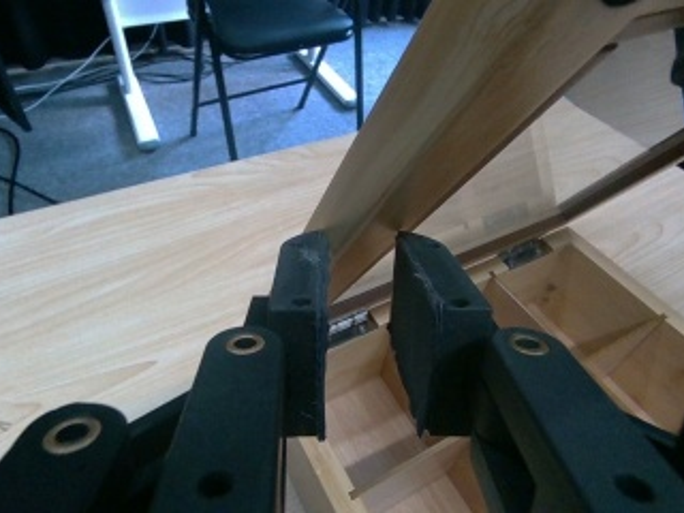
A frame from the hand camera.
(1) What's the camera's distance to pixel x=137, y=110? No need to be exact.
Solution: ~1.6 metres.
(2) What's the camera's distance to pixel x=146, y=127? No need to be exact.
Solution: ~1.5 metres.
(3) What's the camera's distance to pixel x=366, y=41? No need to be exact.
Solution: ~2.2 metres.
